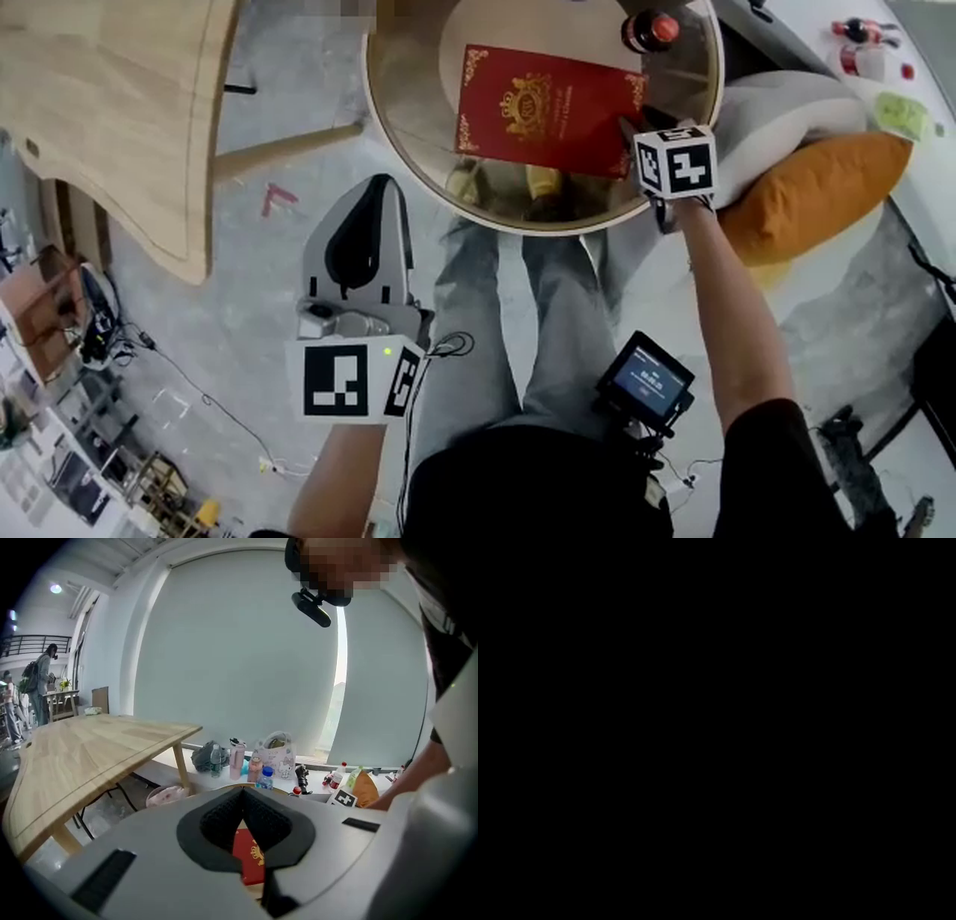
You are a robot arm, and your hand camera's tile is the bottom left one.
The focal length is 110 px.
Say the depth of the point at (324, 671). Tell me briefly.
=> Maybe 62.4cm.
Which is further into the scene, the point at (137, 759) or the point at (276, 704)? Tell me briefly.
=> The point at (276, 704) is more distant.
Depth check: which is nearer the camera, the point at (258, 660) or the point at (319, 760)? Tell me briefly.
=> The point at (258, 660) is in front.
What is the depth value of the point at (268, 664)? Tell me briefly.
=> I'd estimate 67.4cm.
